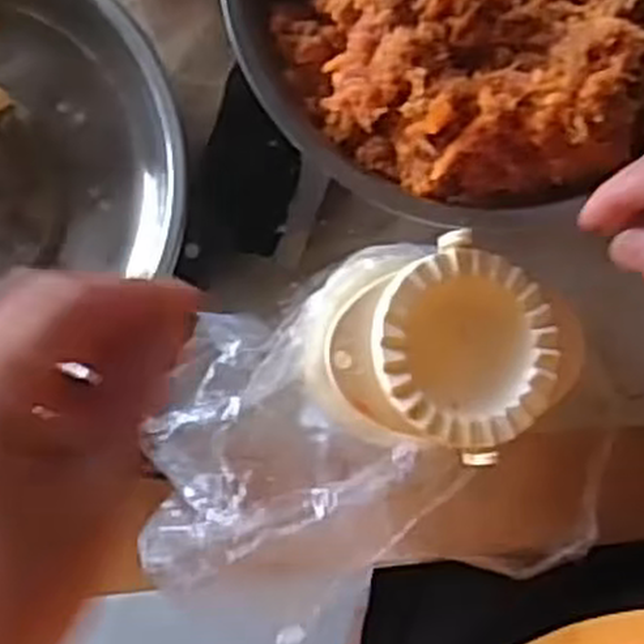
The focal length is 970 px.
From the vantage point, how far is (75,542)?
0.27m

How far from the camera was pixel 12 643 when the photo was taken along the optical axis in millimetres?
260

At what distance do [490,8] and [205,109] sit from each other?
0.473 feet

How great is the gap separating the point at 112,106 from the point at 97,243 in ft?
0.21

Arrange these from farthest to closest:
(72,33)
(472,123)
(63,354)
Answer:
(72,33), (472,123), (63,354)

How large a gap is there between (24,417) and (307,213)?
213mm

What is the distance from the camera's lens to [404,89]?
0.38 metres

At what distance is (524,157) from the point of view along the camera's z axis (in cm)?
38.1

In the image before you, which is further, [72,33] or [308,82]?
[72,33]

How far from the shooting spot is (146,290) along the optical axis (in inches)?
11.29

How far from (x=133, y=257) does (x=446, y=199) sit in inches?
5.97

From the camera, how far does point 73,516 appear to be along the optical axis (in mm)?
270

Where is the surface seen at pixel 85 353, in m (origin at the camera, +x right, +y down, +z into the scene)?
(-0.066, 0.008, 0.279)

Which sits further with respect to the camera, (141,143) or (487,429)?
(141,143)

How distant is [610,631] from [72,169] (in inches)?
12.27

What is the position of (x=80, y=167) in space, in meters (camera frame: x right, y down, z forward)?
(-0.115, -0.074, 0.463)

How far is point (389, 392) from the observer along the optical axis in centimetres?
37.5

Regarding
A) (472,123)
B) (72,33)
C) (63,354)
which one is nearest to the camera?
(63,354)

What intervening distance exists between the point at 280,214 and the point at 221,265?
0.118ft

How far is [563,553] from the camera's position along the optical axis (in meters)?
0.42

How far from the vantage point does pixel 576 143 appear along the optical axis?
0.38m

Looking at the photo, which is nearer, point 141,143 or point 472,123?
point 472,123

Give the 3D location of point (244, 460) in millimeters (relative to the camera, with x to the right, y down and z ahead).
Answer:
(-30, 53, 386)
